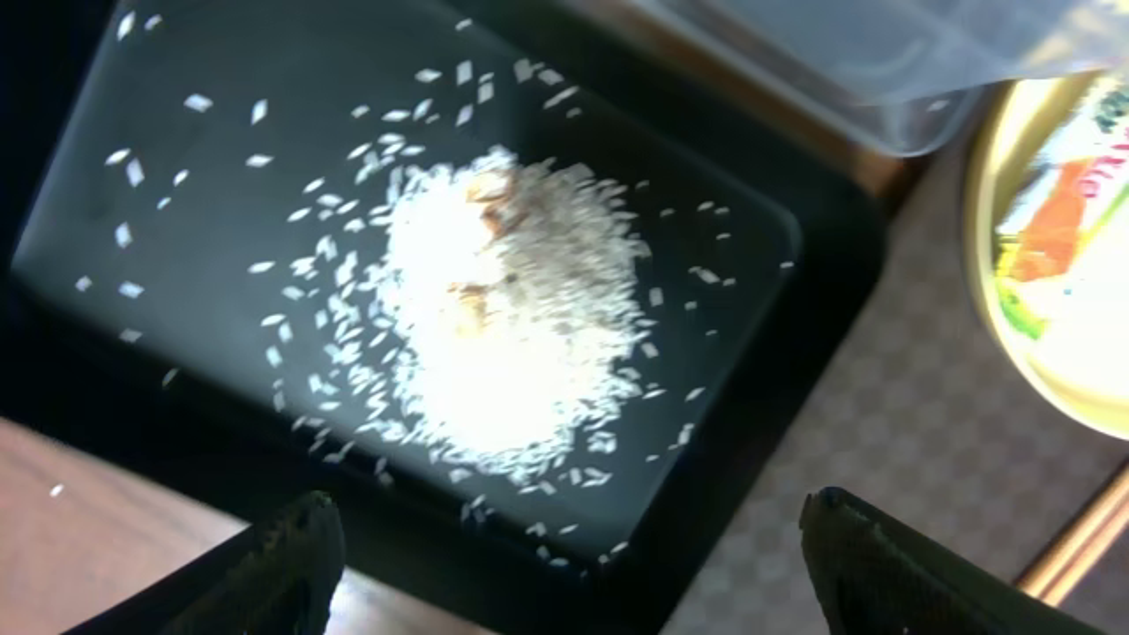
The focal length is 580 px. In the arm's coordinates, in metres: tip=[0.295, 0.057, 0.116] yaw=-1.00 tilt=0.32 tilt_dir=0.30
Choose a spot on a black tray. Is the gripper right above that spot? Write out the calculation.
Black tray: pixel (304, 53)
Where the gripper would land: (537, 362)
Gap right in the image ≈ -0.080 m
Gap up in the image ≈ 0.107 m
Image right, in the arm's axes = (cos(yaw), sin(yaw)) = (cos(-1.00), sin(-1.00)) = (0.540, -0.841)
Image up, in the arm's axes = (-sin(yaw), cos(yaw)) = (0.841, 0.540)
Move = gap right * image right + gap up * image up = -0.080 * (0.540, -0.841) + 0.107 * (0.841, 0.540) = (0.047, 0.125) m
Goal = tip + move = (0.295, 0.057) + (0.047, 0.125) = (0.342, 0.182) m
Distance to move = sqrt(0.047^2 + 0.125^2) = 0.134 m
Lined up (within 0.02 m)? 0.134 >= 0.02, so no
